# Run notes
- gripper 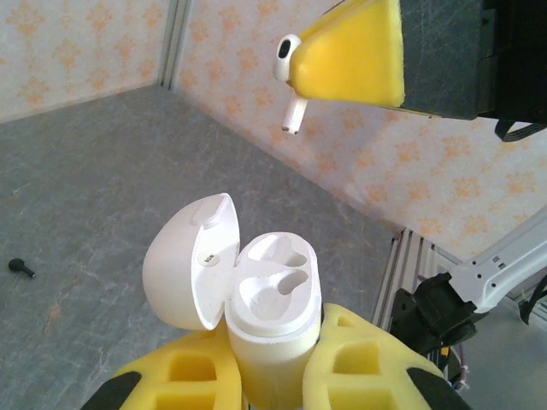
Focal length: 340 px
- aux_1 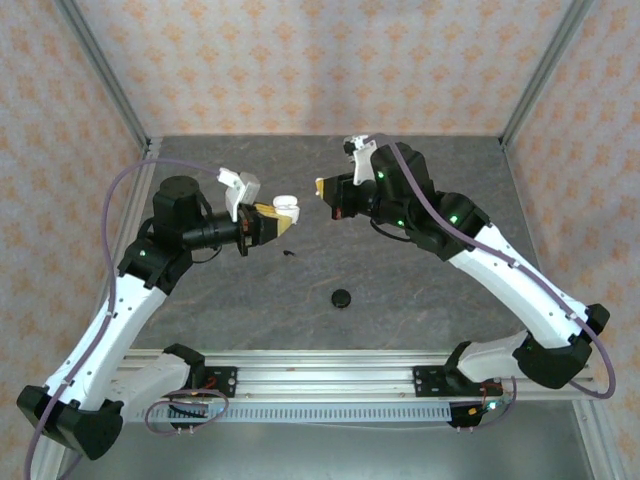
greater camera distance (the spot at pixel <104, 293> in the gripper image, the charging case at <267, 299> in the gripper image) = the spot at pixel <104, 293> in the gripper image
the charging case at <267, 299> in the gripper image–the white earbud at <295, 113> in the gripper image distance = 0.071 m
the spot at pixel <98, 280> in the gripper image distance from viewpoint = 0.439 m
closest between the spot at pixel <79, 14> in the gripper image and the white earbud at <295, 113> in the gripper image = the white earbud at <295, 113> in the gripper image
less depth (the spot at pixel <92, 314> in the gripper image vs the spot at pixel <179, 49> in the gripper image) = the spot at pixel <92, 314> in the gripper image
